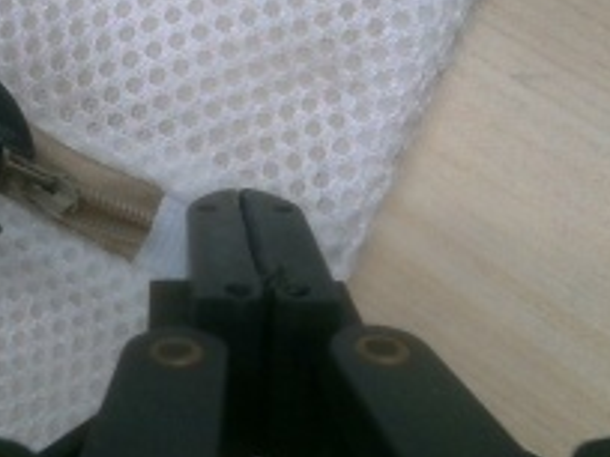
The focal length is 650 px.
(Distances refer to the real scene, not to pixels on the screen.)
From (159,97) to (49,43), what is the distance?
0.074 ft

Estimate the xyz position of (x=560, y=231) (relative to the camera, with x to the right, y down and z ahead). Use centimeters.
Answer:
(4.1, 0.0, 11.7)

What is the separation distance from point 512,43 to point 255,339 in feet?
0.240

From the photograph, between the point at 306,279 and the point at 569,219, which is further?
the point at 569,219

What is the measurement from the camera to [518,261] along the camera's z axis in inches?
4.59

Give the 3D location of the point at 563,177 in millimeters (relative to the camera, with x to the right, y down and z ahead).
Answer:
(41, -9, 117)

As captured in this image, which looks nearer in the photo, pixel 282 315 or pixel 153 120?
pixel 282 315

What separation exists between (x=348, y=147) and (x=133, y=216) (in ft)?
0.123

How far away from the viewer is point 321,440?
0.074 m

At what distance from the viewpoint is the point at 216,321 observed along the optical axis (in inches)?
2.81

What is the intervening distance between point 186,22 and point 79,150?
2.9 centimetres

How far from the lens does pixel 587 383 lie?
11.7cm

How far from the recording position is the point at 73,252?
0.107 m

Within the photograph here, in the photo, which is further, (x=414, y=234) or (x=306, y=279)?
(x=414, y=234)

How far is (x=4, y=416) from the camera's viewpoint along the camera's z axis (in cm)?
10.6

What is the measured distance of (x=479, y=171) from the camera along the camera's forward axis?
11.6 centimetres

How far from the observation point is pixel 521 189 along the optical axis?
0.116 metres

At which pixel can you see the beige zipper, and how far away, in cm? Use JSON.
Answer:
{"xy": [106, 207], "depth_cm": 10.6}
